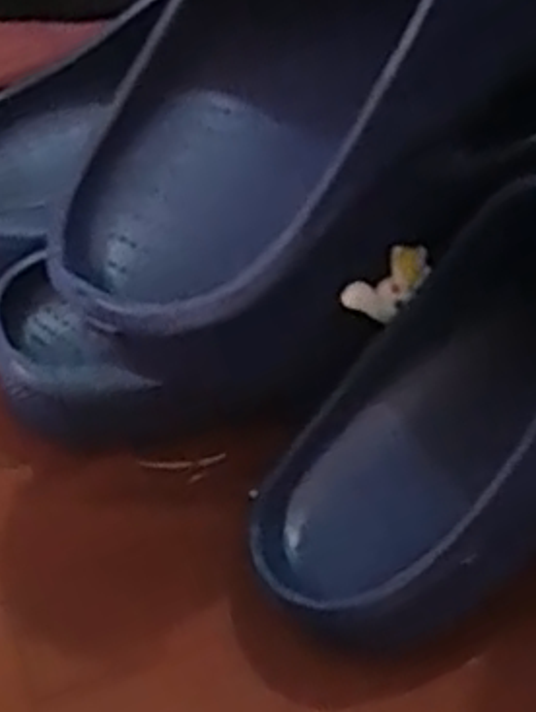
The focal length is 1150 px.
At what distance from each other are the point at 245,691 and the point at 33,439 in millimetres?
137

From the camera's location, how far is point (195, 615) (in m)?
0.450

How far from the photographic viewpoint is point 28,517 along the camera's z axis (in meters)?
0.468

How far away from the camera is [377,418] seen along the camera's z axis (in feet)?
1.449

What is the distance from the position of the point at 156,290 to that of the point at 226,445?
0.156 meters

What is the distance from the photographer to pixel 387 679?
441 mm

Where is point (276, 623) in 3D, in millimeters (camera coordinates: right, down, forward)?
(3, 106, 446)

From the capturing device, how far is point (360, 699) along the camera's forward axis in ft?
1.439

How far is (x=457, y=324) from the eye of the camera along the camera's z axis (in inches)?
17.09

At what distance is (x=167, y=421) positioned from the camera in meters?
0.480

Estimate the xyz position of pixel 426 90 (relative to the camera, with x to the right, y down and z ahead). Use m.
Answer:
(0.046, -0.076, 0.342)

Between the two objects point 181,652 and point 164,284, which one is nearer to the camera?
point 164,284

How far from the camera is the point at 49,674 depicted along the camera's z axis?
1.443 feet

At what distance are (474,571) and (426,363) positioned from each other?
0.280ft

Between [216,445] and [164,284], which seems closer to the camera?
[164,284]

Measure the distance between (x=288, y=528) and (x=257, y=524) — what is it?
0.047 ft

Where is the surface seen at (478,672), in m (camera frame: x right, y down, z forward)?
(0.083, 0.125, 0.443)

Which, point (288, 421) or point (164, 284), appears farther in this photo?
point (288, 421)

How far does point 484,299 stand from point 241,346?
10.4 cm

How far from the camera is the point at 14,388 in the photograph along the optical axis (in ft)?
1.525

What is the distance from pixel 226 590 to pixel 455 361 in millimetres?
128
